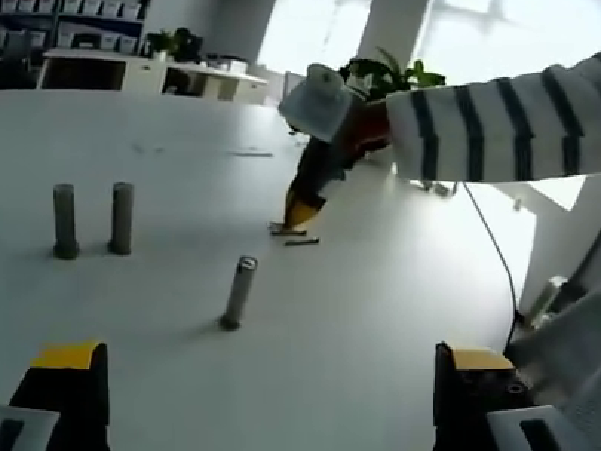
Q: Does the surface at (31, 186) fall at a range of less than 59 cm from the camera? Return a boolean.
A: true
